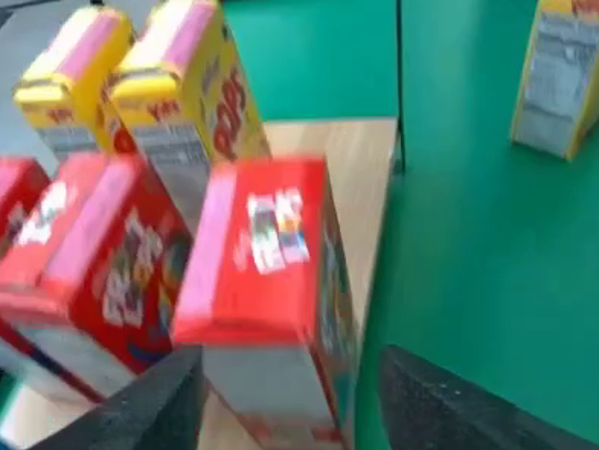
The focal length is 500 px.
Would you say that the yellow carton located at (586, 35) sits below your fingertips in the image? No.
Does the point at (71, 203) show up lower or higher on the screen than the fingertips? In the photo, the point at (71, 203) appears higher than the fingertips.
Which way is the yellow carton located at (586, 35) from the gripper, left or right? I'm going with right.
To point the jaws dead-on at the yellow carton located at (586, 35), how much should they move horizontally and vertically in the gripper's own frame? Shift 18.0 cm right and 9.0 cm up.
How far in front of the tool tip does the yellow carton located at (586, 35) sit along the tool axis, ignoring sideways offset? Approx. 20.9 cm.
